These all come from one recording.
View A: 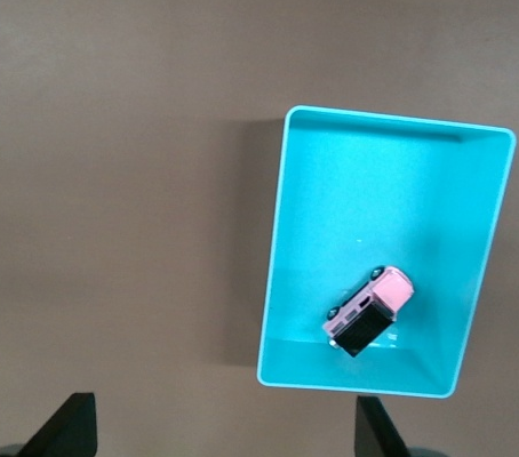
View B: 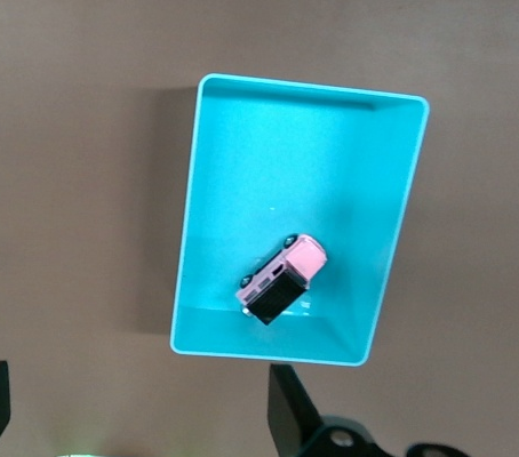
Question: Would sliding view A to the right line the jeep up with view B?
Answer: no

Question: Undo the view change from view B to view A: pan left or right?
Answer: right

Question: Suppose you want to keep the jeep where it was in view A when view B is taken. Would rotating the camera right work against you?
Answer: yes

